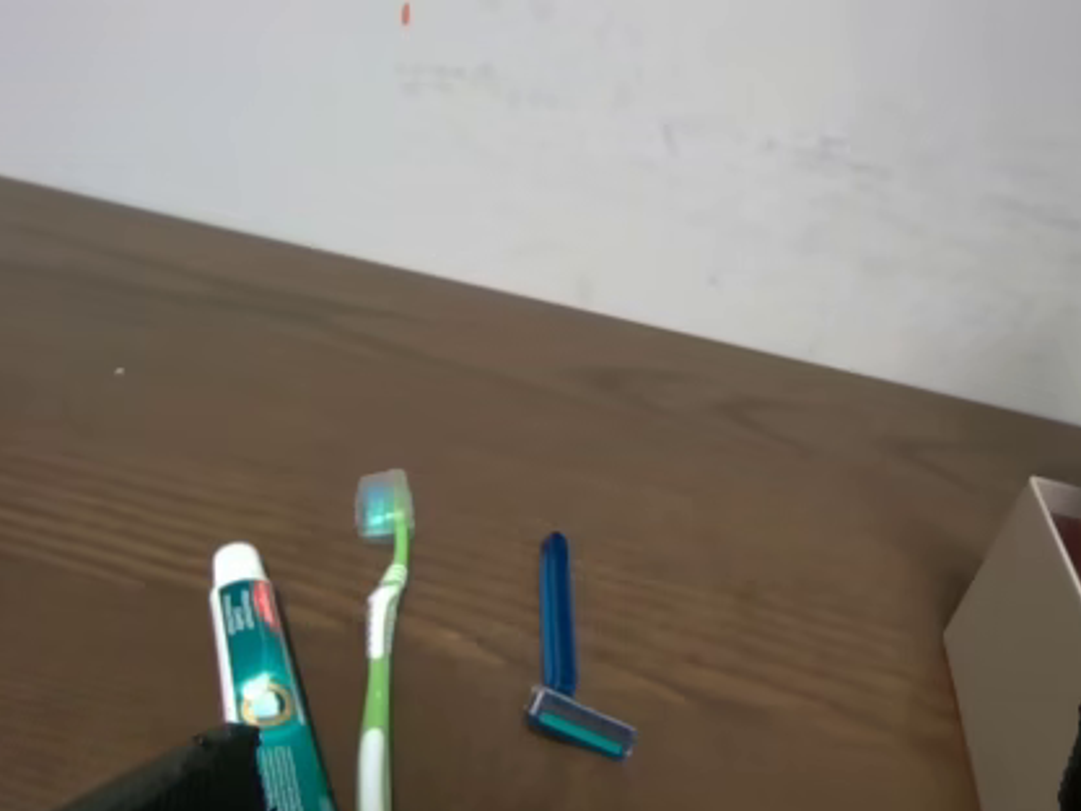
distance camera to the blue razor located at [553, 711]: 29.9 centimetres
